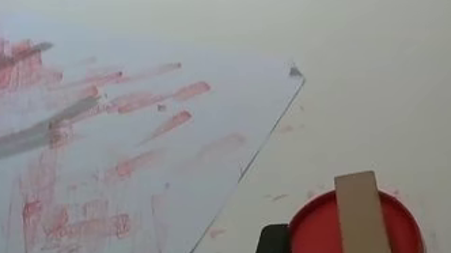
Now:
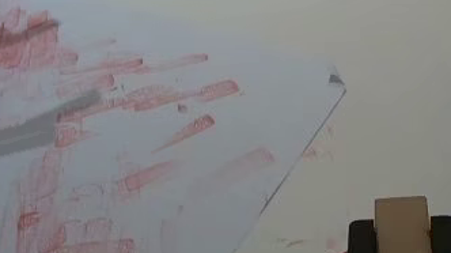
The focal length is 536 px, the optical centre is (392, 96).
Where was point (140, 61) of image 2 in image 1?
[120, 74]
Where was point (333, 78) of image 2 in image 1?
[293, 71]
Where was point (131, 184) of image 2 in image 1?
[121, 171]
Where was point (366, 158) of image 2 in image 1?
[327, 131]
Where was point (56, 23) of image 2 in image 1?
[38, 49]
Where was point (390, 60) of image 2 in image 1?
[343, 52]
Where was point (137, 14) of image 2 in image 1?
[114, 35]
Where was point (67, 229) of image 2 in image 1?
[67, 211]
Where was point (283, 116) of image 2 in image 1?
[252, 105]
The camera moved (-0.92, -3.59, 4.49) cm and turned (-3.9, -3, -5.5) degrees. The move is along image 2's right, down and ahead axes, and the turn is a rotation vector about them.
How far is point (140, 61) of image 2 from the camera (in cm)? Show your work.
In image 1: (120, 74)
Lens distortion: small
Without the rotation = (120, 74) rotated by (3.9, 3, 5.5) degrees = (158, 14)
Disparity in y = 14 − 61 = -47 px
Pixels from centre = 14 − 96 = -82 px
Depth = (focal length × move down − pixels from centre × move ahead) ÷ disparity = (536 × (-3.59) − (-82) × 4.49) ÷ (-47) = (-1924.24 − (-368.18)) ÷ (-47) = -1556.06 ÷ (-47) = 33.1 cm
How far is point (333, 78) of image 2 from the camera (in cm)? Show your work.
In image 1: (293, 71)
Lens distortion: small
Without the rotation = (293, 71) rotated by (3.9, 3, 5.5) degrees = (326, 27)
Disparity in y = 27 − 78 = -51 px
Pixels from centre = 27 − 96 = -69 px
Depth = (focal length × move down − pixels from centre × move ahead) ÷ disparity = (536 × (-3.59) − (-69) × 4.49) ÷ (-51) = (-1924.24 − (-309.81)) ÷ (-51) = -1614.43 ÷ (-51) = 31.7 cm
